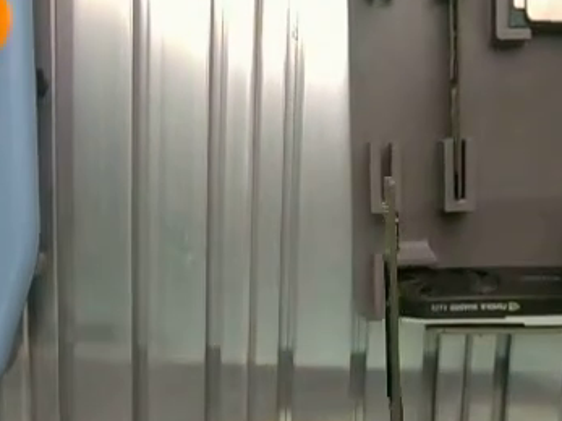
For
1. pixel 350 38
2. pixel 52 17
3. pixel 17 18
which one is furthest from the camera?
pixel 52 17

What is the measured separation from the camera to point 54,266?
355mm

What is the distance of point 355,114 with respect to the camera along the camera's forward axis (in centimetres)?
32.7

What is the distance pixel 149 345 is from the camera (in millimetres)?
352

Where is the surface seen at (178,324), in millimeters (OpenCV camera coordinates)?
(-54, 62, 350)

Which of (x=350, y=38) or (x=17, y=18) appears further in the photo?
(x=350, y=38)

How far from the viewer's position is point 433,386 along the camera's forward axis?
0.342 metres

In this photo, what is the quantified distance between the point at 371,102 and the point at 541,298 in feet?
0.434

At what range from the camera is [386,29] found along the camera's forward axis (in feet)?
1.062

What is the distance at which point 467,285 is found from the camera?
0.270 meters

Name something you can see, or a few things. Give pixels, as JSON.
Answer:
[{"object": "ram", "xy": [394, 323]}]

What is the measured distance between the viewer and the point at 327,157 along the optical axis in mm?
336

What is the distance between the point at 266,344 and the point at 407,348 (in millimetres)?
77

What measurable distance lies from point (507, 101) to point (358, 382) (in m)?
0.170

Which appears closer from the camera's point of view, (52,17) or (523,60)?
(523,60)

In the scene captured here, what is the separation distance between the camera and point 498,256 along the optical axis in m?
0.322

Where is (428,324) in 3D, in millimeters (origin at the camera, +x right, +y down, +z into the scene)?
(62, 48, 260)

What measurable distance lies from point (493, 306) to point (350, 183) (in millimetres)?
109
